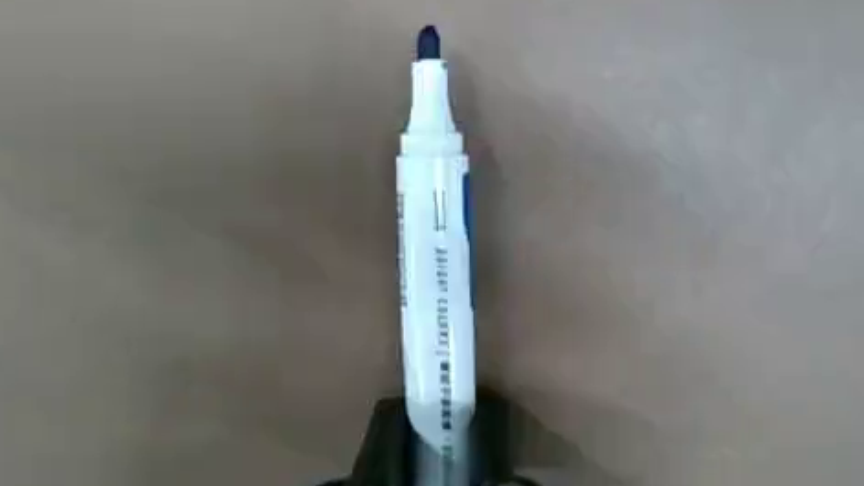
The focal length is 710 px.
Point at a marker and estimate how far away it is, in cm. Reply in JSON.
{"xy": [433, 237], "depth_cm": 13.3}
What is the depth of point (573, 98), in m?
0.149
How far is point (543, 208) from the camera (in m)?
0.150
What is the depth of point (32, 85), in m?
0.158
